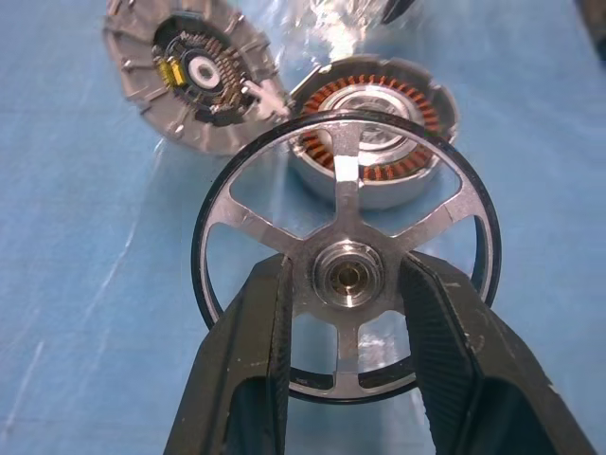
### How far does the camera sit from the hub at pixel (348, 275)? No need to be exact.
Maybe 9 cm.

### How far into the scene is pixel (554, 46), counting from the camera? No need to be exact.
Looks like 27 cm.

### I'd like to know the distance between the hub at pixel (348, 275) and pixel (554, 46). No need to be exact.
I get 28 cm.

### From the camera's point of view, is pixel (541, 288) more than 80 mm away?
Yes

